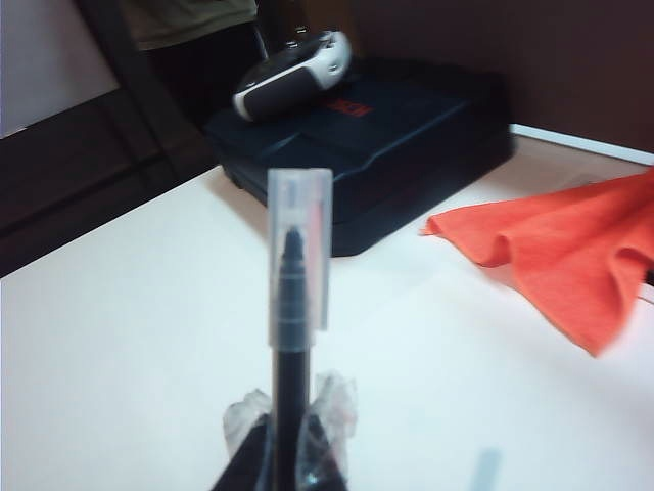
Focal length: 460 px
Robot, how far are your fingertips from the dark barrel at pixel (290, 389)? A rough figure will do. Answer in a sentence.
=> That's about 8 mm.
